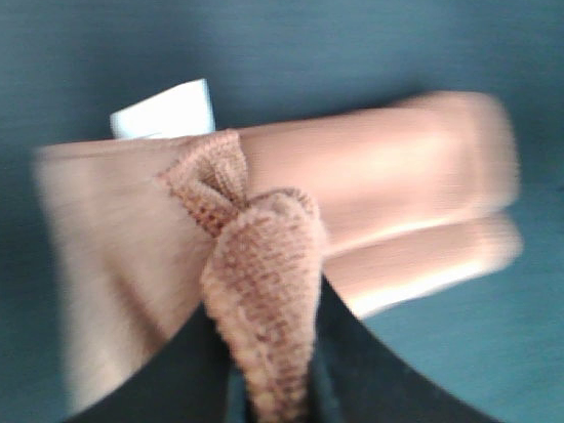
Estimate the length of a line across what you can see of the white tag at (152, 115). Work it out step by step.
Actual size ≈ 4.2 cm
Edge pixels: (111, 124), (211, 104)
Size in the image = √((211 − 111)² + (124 − 104)²) = 102 px
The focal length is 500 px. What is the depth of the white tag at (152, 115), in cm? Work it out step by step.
Distance from the camera = focal length × actual size / size in the image = 500 × 4.2 / 102 = 20.6 cm
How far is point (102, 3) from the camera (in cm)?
20.7
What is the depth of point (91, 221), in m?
0.18
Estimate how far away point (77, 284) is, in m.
0.18
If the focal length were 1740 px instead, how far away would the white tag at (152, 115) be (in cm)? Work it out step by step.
Distance from the camera = focal length × actual size / size in the image = 1740 × 4.2 / 102 = 71.6 cm
